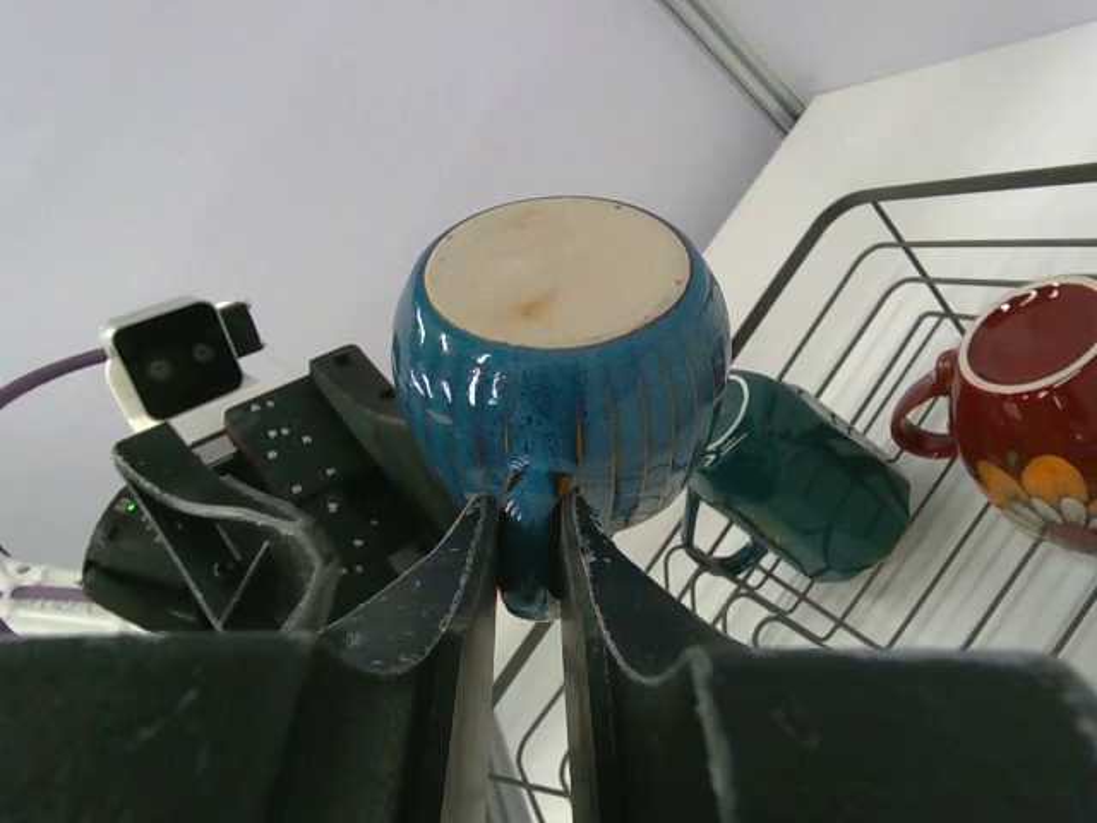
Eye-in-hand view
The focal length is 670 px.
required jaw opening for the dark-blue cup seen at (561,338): 80 millimetres
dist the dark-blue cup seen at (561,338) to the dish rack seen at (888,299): 423 millimetres
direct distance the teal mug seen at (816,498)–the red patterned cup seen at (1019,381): 107 millimetres
